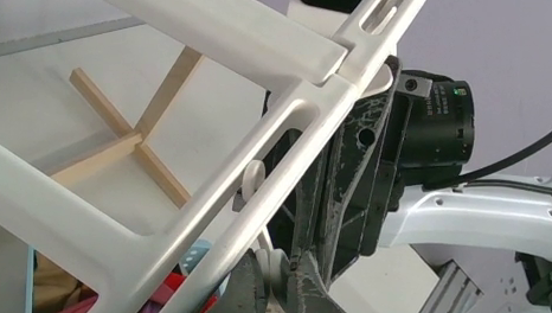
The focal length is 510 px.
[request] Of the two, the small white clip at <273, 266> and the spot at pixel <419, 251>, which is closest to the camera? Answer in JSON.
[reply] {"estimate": "small white clip at <273, 266>"}
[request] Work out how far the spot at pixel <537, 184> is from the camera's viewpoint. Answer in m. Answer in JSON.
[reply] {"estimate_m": 0.413}
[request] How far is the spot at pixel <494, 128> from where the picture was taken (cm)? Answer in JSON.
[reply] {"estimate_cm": 84.4}
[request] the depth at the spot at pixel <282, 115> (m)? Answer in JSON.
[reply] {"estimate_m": 0.153}
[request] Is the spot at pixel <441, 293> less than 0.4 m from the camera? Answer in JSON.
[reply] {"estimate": false}
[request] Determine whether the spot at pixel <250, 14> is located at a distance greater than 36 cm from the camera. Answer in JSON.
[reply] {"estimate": false}
